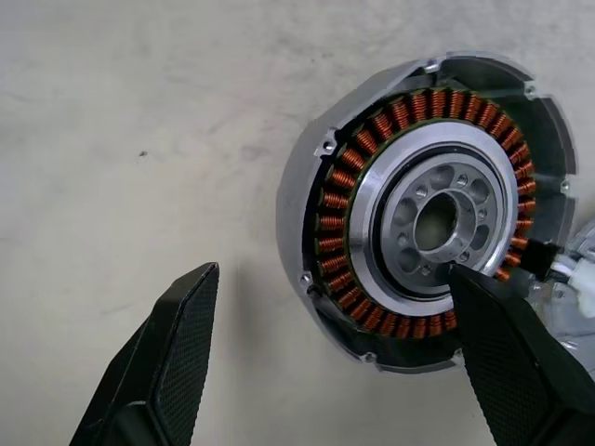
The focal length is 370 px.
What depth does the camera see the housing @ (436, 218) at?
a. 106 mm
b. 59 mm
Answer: a. 106 mm
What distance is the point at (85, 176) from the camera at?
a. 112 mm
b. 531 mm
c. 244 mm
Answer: a. 112 mm
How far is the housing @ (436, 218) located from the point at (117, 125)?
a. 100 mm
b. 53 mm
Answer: a. 100 mm
